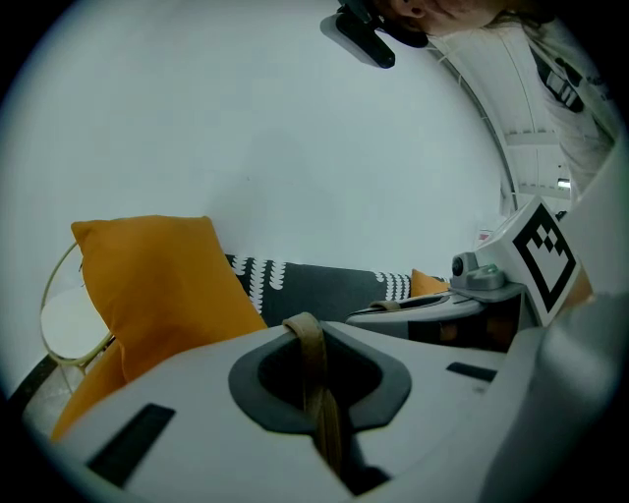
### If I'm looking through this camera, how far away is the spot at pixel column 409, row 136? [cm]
62 centimetres.

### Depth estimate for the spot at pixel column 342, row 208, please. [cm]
60 centimetres.

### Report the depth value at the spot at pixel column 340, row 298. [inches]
23 inches.

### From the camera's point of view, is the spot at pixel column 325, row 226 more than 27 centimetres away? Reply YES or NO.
YES.

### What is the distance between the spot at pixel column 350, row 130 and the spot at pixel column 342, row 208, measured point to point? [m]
0.36 metres.

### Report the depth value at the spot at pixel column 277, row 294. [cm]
49 centimetres.

